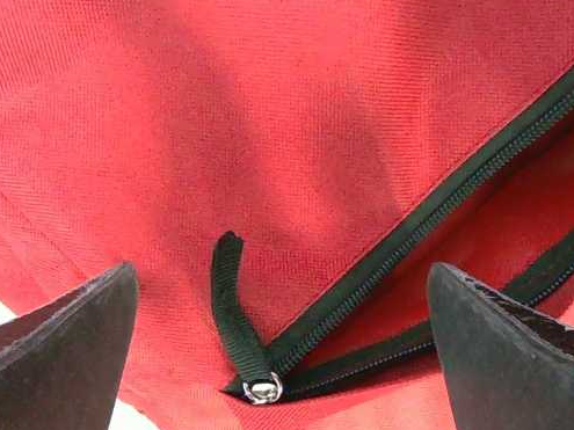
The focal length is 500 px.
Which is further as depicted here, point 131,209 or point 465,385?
point 131,209

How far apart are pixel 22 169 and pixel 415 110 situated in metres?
0.127

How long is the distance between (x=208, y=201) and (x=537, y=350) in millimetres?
102

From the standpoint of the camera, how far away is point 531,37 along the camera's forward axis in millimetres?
145

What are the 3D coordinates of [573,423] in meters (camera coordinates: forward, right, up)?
(0.074, 0.042, -0.031)

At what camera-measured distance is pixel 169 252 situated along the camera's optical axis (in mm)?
158

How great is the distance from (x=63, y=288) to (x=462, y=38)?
157 millimetres

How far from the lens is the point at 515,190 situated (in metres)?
0.181

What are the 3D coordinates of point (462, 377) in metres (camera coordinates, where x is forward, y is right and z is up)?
(0.119, 0.042, -0.039)

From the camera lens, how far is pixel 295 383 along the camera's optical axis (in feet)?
0.525

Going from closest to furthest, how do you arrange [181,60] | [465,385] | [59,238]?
[465,385]
[181,60]
[59,238]

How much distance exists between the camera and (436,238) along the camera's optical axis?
0.602 feet

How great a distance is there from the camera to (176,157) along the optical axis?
153 millimetres

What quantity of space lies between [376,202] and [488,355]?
0.064 m

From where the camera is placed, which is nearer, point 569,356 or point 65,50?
point 569,356

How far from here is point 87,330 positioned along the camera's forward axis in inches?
4.35

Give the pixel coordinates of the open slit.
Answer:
(508, 161)

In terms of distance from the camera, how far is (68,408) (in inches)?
3.98
